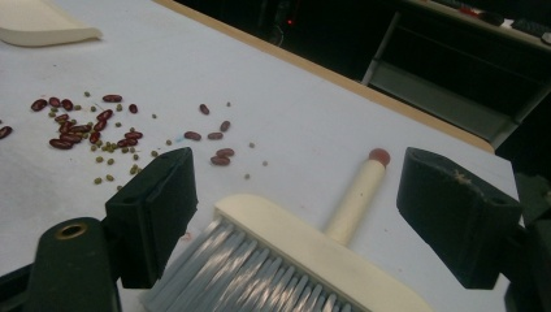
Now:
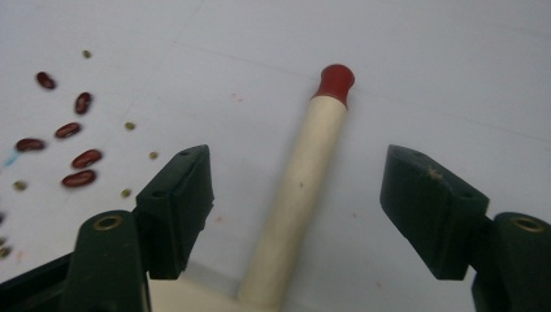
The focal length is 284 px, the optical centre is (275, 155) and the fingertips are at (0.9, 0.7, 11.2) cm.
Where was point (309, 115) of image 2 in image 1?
[364, 167]
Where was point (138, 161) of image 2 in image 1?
[255, 164]
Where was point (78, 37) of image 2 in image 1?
[223, 95]
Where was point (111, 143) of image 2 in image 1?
[240, 150]
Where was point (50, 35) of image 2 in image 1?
[208, 90]
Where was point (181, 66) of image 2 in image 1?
[282, 127]
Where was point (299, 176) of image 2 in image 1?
[360, 190]
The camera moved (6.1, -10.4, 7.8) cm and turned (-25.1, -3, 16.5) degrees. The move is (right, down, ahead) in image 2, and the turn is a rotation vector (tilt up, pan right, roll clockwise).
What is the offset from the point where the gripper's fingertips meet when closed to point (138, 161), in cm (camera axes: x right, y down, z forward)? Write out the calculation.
Same point in image 1: (255, 164)
Lens distortion: small
With the camera's turn undone = (255, 164) rotated by (25.1, 3, -16.5) degrees = (254, 39)
Parallax in y = 39 - 161 = -122 px
Pixels from centre = 39 - 155 = -116 px
Depth = (focal length * move down - pixels from centre * move ahead) / parallax = (284 * (-10.4) - (-116) * 7.8) / (-122) = (-2953.6 - (-904.8)) / (-122) = -2048.8 / (-122) = 16.8 cm
Right of the camera = (x - centre x) * depth / focal length = (138 - 275) * 16.8 / 284 = -8.1 cm
Down from the camera = (y - centre y) * depth / focal length = (161 - 155) * 16.8 / 284 = 0.4 cm
Offset = (right, down, depth) - fingertips = (-8.1, 0.4, 16.8) - (0.9, 0.7, 11.2) = (-9.0, -0.3, 5.6) cm
If I closed now, would that point be between the fingertips? no
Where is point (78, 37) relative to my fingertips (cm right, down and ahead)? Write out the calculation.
Same point in image 1: (223, 95)
Lens distortion: small
With the camera's turn undone = (223, 95) rotated by (25.1, 3, -16.5) degrees = (191, -35)
Parallax in x = 191 - 78 = 113 px
Pixels from centre = 191 - 275 = -84 px
Depth = (focal length * move right - pixels from centre * move ahead) / parallax = (284 * 6.1 - (-84) * 7.8) / 113 = (1732.4 - (-655.2)) / 113 = 2387.6 / 113 = 21.1 cm
Right of the camera ~ -14.8 cm
Down from the camera ~ -8.9 cm
Offset = (right, down, depth) - fingertips = (-14.8, -8.9, 21.1) - (0.9, 0.7, 11.2) = (-15.7, -9.6, 9.9) cm
If I closed now, would that point be between the fingertips? no
